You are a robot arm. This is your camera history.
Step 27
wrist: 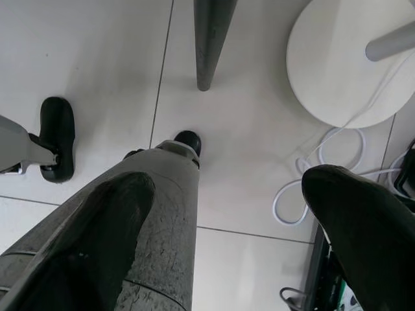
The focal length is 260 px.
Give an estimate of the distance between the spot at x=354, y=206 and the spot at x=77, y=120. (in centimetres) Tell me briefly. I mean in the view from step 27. It's about 61.6cm.
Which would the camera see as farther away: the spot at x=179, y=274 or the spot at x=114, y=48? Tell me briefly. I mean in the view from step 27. The spot at x=114, y=48 is further away.
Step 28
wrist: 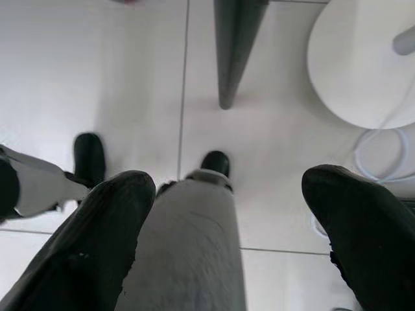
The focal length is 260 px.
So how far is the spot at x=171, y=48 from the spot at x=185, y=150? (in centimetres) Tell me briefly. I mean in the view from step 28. Looks like 23.1cm.
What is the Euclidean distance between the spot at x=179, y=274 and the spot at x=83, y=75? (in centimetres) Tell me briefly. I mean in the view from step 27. About 58.4cm.
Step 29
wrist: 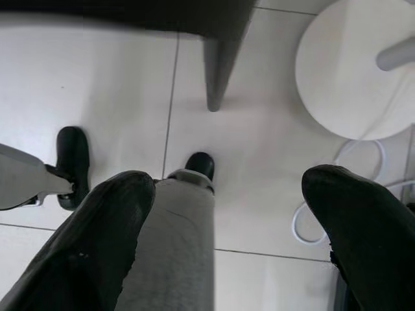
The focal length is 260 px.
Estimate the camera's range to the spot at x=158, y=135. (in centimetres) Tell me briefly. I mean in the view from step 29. Roughly 59.3cm from the viewpoint.
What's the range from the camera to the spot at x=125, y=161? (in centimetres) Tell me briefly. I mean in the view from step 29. Around 59.3cm.
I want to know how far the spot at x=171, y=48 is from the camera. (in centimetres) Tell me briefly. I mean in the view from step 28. It's roughly 58.7cm from the lens.
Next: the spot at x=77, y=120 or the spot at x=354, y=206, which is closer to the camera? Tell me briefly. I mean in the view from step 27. Closer: the spot at x=354, y=206
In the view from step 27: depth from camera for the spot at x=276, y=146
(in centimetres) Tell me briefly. That's 61.2cm.
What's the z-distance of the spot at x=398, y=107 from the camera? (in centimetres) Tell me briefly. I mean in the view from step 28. It's roughly 53.2cm from the lens.
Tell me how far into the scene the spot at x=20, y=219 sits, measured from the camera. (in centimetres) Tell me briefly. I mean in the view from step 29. About 62.2cm from the camera.
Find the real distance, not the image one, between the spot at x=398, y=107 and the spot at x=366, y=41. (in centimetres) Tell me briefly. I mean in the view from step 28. Roughly 15.0cm in a straight line.
